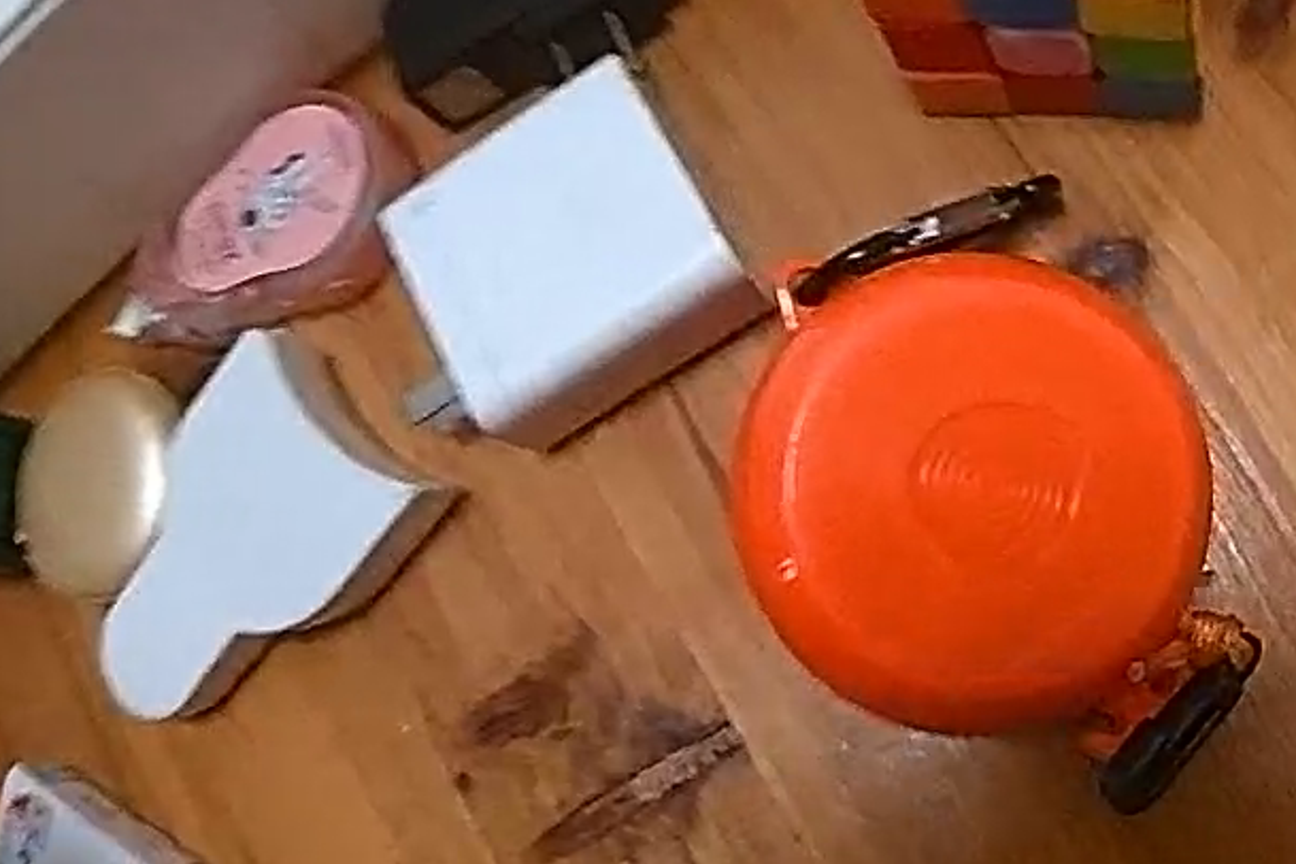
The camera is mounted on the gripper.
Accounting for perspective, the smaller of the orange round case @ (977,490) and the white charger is the white charger.
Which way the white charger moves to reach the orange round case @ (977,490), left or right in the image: right.
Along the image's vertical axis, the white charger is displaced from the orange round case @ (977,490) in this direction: up.
